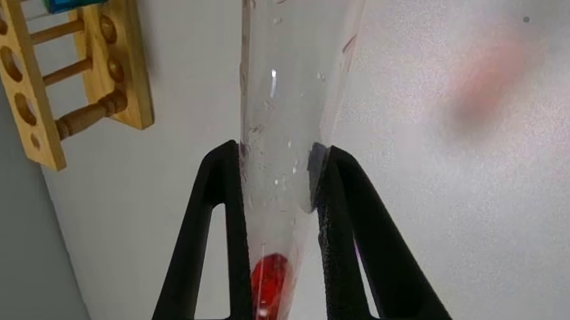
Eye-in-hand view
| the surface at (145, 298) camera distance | 55.0 centimeters |
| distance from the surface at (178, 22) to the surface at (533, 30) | 20.1 centimeters |
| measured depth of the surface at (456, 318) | 29.5 centimeters |
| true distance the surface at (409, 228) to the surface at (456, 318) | 5.9 centimeters |
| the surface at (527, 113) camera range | 22.3 centimeters |
